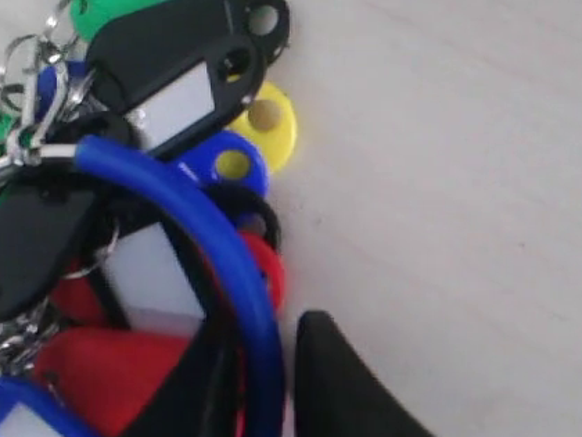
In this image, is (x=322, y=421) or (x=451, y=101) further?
(x=451, y=101)

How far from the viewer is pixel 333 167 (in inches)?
5.16

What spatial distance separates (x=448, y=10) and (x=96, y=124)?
6.8 centimetres

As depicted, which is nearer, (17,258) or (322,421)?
(322,421)

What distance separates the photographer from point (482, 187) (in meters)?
0.122

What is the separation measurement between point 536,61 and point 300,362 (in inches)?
2.63

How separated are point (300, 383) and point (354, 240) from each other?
32 mm

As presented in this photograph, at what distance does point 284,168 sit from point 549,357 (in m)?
0.057

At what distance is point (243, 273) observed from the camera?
103 mm

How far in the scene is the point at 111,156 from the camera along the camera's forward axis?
0.104 metres

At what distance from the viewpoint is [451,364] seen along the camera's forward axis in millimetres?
120

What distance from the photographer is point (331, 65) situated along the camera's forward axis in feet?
0.439

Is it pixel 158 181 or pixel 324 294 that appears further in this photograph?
pixel 324 294

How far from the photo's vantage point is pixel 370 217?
0.128 m

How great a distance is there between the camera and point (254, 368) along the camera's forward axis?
0.105m

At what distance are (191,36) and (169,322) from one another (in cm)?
5.4

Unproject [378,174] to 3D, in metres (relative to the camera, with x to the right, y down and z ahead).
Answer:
(0.016, -0.008, 0.128)

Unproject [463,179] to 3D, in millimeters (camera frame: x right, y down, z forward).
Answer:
(31, -7, 123)

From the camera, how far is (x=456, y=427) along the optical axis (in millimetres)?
119

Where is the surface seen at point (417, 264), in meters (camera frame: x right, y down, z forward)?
(0.023, 0.008, 0.124)

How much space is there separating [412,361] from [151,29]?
0.079 meters
